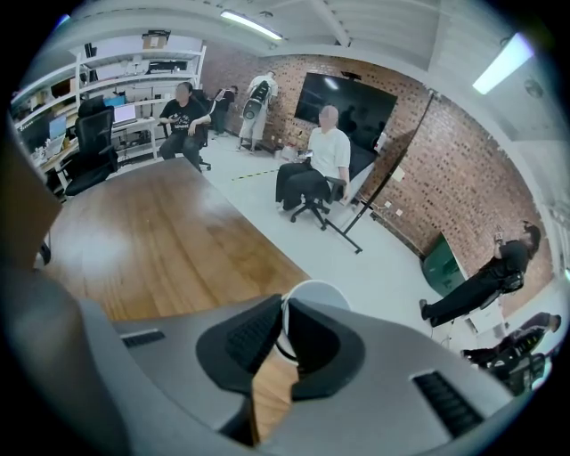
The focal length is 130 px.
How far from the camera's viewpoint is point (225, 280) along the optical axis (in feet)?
0.654

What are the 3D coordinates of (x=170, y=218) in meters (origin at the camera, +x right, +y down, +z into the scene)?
(-0.251, -0.015, 0.246)

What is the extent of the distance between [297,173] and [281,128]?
213.9 centimetres

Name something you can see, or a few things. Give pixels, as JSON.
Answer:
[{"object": "thin white cup wall", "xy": [321, 292]}]

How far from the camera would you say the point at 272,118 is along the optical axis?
8.762 feet

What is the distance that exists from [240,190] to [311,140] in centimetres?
106.0

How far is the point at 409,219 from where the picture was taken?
175.8 cm

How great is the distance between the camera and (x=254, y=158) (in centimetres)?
260.7

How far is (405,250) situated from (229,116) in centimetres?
562.7

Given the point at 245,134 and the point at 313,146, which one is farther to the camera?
the point at 245,134

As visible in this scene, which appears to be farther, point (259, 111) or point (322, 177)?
point (259, 111)

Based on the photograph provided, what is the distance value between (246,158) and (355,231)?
2409mm

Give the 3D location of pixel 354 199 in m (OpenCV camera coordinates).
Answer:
(1.306, -0.472, 2.279)

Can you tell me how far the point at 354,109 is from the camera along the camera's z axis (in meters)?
1.153

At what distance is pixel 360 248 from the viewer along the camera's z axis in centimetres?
136.7

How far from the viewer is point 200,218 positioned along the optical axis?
272 mm

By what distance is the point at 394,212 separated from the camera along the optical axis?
1900 mm

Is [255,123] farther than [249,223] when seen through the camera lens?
Yes
